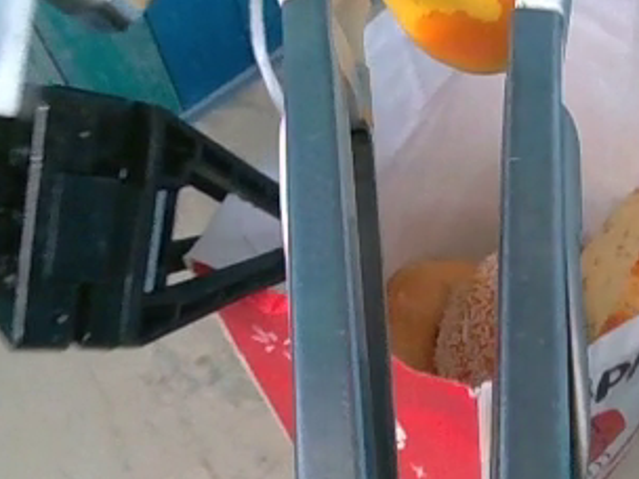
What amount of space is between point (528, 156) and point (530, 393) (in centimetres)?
2.8

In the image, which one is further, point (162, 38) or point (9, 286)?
point (162, 38)

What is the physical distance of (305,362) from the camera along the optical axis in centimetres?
8.5

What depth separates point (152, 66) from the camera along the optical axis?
0.727 m

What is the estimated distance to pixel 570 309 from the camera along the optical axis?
0.278ft

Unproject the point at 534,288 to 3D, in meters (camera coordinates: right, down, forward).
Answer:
(0.023, 0.005, 0.085)

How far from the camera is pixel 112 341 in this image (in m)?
0.224

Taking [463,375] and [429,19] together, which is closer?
[429,19]

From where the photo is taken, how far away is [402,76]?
350 mm

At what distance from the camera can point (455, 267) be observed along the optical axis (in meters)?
0.428

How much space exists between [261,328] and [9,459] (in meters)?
0.332

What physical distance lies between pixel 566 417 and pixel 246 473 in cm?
45.0

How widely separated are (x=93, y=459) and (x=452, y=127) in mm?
313

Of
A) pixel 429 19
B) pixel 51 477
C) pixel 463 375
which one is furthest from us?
pixel 51 477

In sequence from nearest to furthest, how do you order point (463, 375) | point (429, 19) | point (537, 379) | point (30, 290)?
point (537, 379) → point (429, 19) → point (30, 290) → point (463, 375)

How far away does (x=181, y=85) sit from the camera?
2.495 ft

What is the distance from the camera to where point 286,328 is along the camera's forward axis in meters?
0.277

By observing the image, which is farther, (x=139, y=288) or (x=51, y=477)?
(x=51, y=477)

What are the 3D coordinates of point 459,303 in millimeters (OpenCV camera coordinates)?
(70, 32, 405)

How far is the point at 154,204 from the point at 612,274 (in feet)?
0.769

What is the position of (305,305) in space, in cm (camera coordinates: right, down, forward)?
(-0.1, 0.7, 8.9)

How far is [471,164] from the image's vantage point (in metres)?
0.420

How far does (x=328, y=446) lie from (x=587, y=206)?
1.302ft
